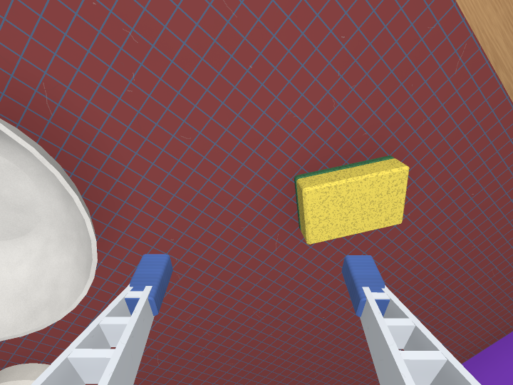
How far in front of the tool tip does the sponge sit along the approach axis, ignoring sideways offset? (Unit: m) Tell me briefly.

0.112 m in the pointing direction.

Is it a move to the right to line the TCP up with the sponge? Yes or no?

yes

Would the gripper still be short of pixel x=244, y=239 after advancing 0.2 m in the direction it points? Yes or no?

no

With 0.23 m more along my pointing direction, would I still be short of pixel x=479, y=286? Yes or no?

no

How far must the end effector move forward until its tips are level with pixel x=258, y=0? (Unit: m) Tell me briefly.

Something like 0.136 m.

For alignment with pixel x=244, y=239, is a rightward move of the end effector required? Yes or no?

no

